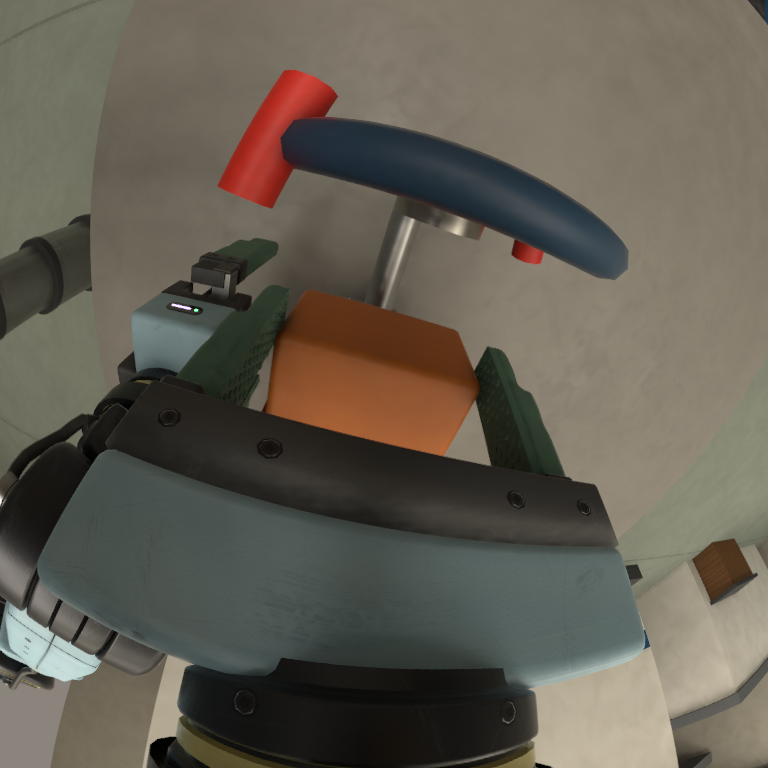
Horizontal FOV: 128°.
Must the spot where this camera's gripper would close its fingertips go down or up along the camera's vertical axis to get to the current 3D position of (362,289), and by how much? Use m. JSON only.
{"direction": "up", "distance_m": 0.066}

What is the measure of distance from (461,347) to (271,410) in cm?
9.7

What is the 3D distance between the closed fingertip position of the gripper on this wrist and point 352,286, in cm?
17.6

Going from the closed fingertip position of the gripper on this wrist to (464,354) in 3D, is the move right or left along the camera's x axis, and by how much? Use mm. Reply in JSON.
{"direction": "right", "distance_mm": 38}

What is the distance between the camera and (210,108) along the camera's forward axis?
0.209 m

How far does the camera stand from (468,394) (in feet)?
0.473

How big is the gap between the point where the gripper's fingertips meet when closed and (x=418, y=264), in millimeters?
173

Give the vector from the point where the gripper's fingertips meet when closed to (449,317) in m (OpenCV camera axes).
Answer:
(0.063, -0.043, 0.175)

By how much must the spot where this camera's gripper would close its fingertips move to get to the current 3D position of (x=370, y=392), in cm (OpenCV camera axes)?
(-0.7, 2.5, -0.7)

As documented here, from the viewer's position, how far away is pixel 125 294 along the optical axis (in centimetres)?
30.6

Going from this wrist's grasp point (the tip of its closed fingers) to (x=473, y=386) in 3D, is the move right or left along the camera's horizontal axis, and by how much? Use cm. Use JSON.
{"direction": "right", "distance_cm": 3.7}

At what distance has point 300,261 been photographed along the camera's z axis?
296 mm

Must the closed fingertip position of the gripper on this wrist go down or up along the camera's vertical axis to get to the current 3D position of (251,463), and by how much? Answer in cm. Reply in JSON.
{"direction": "down", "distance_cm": 3.5}

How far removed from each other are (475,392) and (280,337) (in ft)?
0.276

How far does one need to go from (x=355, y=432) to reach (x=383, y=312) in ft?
0.212

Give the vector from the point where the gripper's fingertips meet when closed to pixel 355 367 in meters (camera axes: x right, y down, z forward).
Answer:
(-0.012, 0.015, -0.014)

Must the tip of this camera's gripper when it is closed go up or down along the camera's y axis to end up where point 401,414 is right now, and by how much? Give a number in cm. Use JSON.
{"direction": "down", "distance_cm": 3.5}

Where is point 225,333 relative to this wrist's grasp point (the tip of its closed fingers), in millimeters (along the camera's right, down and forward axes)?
(-51, 6, -50)

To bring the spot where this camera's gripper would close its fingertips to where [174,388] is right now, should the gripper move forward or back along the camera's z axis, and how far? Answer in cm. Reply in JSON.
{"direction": "back", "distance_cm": 9.0}

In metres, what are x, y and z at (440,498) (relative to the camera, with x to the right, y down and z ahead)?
(0.011, 0.021, 0.061)
